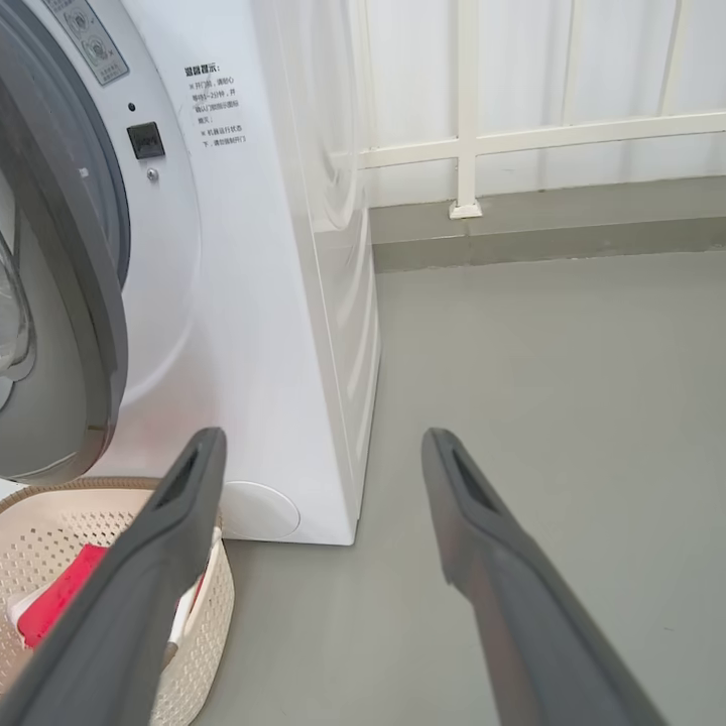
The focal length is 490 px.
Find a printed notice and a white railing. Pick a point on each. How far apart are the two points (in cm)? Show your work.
Printed notice: pixel (212, 87), depth ≈ 31.1 cm
White railing: pixel (566, 134), depth ≈ 112.5 cm
Gap in the image plane ≈ 79.0 cm
Depth gap = 112.5 − 31.1 = 81.4 cm
Total distance = √(gap in the image plane² + depth gap²) = √(79.0² + 81.4²) = 113.4 cm
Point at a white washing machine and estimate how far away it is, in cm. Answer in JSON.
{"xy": [46, 235], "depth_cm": 26.2}
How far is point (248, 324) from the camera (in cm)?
41.8
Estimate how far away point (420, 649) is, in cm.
51.4
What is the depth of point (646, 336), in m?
0.87
